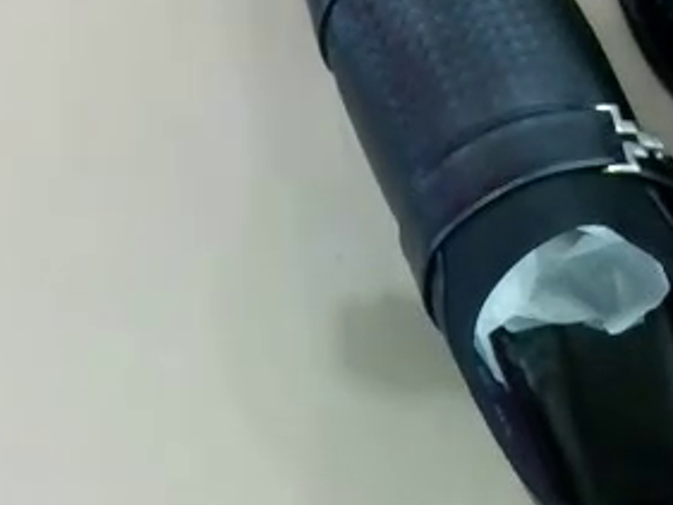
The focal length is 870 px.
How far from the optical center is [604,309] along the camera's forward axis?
257 mm

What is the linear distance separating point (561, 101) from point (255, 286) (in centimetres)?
14.1

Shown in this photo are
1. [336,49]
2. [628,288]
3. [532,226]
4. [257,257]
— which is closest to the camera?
[532,226]

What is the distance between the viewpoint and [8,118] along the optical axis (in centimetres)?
33.6

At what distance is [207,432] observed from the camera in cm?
33.0

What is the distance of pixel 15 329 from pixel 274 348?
0.363ft

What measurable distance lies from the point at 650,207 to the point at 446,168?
5.5 centimetres

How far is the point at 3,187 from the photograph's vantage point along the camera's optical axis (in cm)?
33.8

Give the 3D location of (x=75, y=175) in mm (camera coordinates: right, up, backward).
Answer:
(-103, 31, -332)

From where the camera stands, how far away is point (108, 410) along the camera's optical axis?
13.26 inches

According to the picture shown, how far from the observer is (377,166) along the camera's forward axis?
0.868 feet

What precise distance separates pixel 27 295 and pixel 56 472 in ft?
0.245

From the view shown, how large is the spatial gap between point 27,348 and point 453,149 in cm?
20.4

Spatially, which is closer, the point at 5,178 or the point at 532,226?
the point at 532,226

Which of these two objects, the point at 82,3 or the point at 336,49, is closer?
the point at 336,49

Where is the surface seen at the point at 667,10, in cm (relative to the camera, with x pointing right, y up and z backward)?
(10.9, 8.2, -26.9)

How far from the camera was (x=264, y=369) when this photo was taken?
0.324m

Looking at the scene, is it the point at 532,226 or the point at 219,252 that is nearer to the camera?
the point at 532,226

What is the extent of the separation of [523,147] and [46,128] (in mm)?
200

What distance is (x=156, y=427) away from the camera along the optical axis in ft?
1.095

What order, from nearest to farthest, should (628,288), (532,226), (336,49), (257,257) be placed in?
(532,226) < (628,288) < (336,49) < (257,257)

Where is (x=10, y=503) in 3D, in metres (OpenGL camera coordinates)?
(-0.143, -0.106, -0.348)

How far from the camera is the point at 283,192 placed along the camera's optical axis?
0.318 meters
